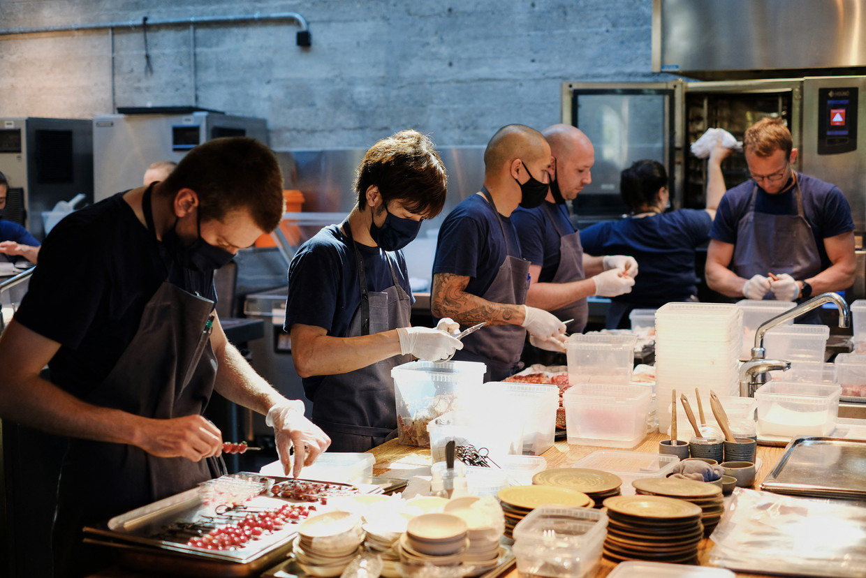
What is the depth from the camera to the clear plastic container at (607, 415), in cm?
242.2
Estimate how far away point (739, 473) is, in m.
1.950
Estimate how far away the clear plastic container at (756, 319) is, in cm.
349.6
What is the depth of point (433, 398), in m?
2.369
